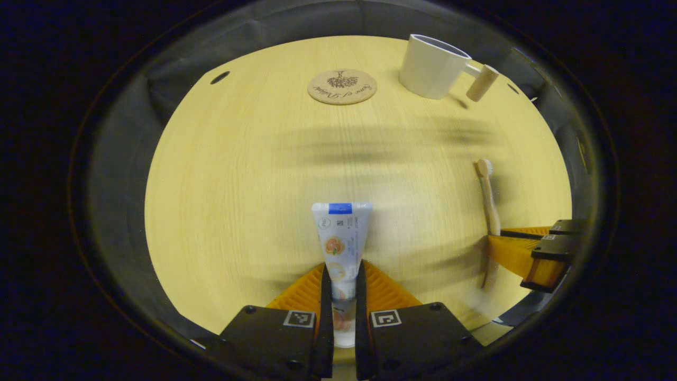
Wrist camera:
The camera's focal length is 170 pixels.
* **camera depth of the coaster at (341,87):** 18.5 cm
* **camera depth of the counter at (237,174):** 17.2 cm
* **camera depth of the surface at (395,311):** 6.2 cm
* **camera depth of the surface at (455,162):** 16.3 cm
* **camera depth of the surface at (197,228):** 16.3 cm
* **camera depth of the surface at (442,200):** 15.6 cm
